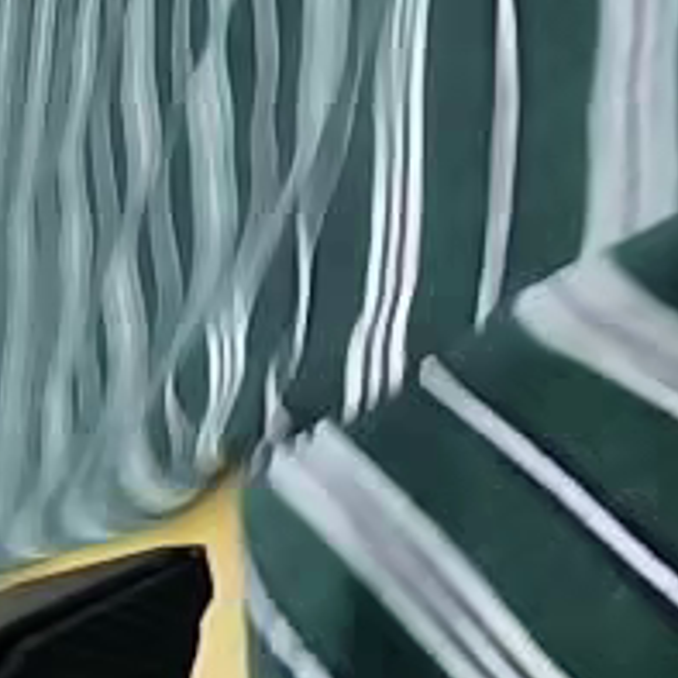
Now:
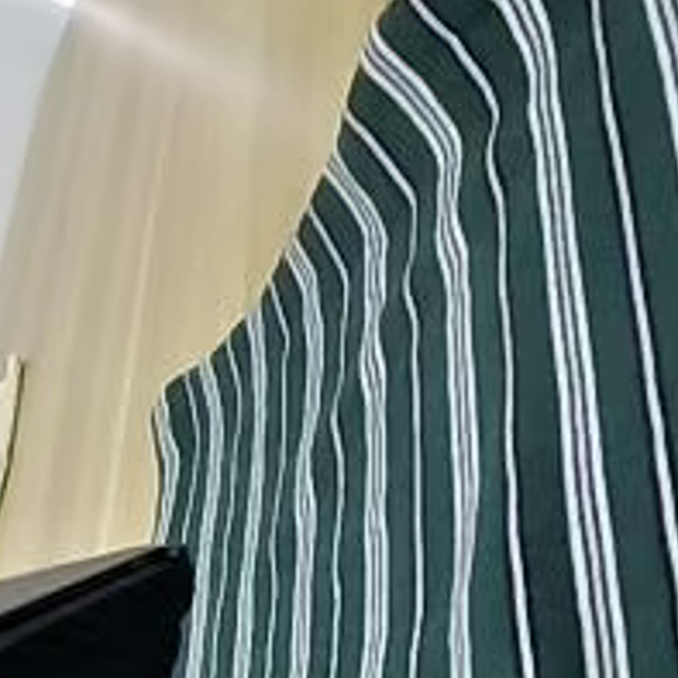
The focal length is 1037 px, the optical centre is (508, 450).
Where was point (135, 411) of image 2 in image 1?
out of view
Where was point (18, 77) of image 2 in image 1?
out of view
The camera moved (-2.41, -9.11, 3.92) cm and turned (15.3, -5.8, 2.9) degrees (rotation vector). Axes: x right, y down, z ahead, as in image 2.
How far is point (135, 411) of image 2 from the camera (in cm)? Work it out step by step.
Same point in image 1: out of view, so can't triangulate
Estimated depth ~ 43.3 cm
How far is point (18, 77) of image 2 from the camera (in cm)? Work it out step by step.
Same point in image 1: out of view, so can't triangulate
Estimated depth ~ 89.5 cm
